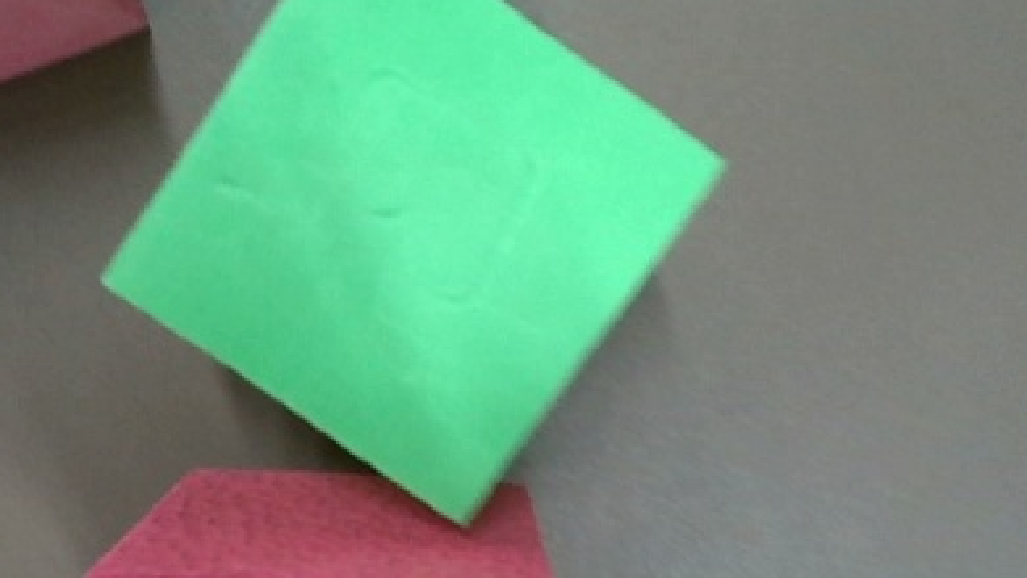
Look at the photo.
Question: narrower than 30 millimetres, the green cube? Return JSON.
Answer: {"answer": false}

Question: What distance is the green cube from the camera at? In millimetres, please. Return JSON.
Answer: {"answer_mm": 135}

